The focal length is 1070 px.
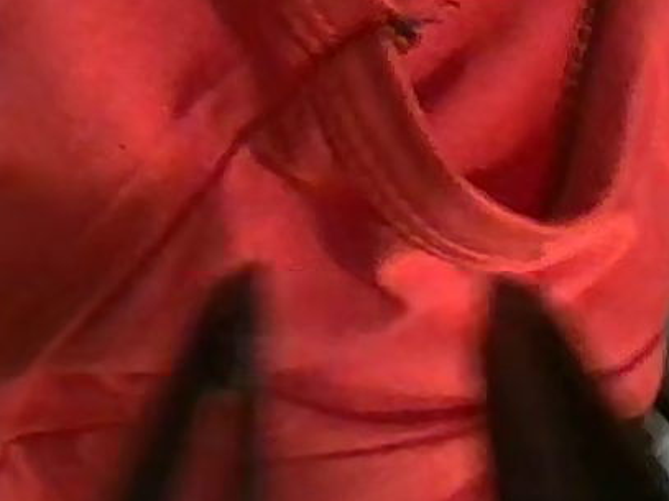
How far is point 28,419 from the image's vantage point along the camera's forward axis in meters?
0.16

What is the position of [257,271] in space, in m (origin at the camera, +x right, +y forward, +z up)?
(-0.012, 0.158, -0.003)

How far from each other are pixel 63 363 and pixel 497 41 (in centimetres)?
8.5

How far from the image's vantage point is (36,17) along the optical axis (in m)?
0.15

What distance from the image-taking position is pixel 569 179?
0.18 meters

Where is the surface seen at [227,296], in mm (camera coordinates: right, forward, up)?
(-16, 154, -7)

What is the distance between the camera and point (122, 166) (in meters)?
0.15

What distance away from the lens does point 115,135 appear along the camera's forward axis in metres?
0.15

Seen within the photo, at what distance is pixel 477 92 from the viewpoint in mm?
172

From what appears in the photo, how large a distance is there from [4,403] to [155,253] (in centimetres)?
3.3

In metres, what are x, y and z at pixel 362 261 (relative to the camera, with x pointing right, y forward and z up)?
(0.003, 0.158, -0.002)

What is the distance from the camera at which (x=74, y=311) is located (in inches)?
6.06

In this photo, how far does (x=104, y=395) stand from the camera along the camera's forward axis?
0.539 feet

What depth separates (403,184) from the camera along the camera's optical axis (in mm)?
150
